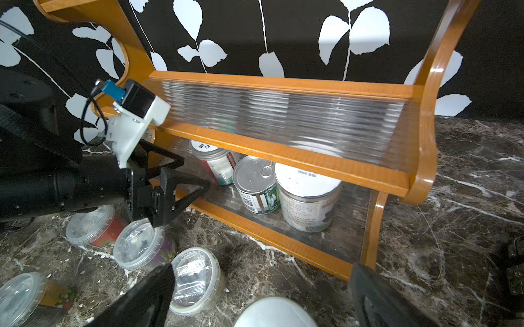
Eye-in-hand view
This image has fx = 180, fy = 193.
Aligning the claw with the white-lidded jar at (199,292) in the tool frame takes 7.3 cm left and 13.4 cm down.
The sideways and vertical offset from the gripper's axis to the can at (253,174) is 1.1 cm left and 4.8 cm down.
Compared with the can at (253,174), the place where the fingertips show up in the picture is lower.
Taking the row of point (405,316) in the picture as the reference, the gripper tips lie above it.
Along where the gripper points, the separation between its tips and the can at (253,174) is 18.9 cm.
